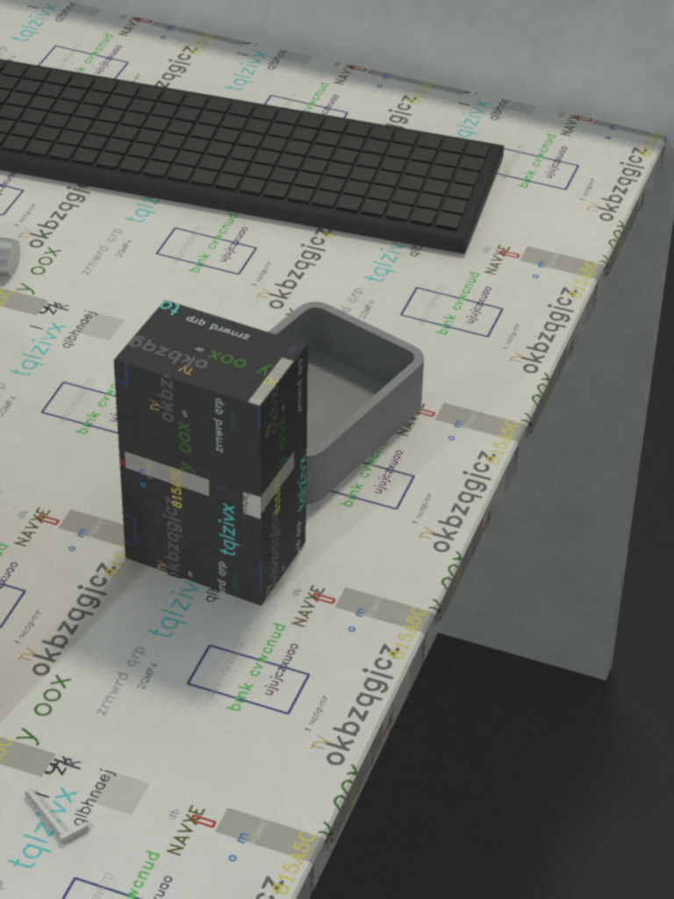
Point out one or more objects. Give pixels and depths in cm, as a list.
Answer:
- box (212, 449): 142.0 cm

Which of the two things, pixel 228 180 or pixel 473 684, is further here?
pixel 473 684

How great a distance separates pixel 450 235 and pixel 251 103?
0.747 feet

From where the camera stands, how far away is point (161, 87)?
1.895m

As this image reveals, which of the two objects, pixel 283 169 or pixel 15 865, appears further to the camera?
pixel 283 169

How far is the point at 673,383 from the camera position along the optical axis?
263.2 centimetres

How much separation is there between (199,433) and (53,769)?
0.705 feet

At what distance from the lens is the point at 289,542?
1.502 m

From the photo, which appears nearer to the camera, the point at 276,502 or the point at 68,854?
the point at 68,854

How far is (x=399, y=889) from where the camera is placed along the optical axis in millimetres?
2111

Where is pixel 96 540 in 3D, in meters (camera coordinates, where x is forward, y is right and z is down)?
(1.532, -0.154, 0.058)

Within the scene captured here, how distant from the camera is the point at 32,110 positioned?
186.3 centimetres

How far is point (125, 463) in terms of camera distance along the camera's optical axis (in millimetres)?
1462

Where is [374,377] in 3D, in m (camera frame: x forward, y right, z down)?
(1.651, 0.026, -0.050)

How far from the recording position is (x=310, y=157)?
182.5 cm

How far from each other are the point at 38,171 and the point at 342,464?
0.408 meters

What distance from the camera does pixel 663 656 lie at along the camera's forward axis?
7.632ft

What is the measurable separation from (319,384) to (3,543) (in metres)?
0.257
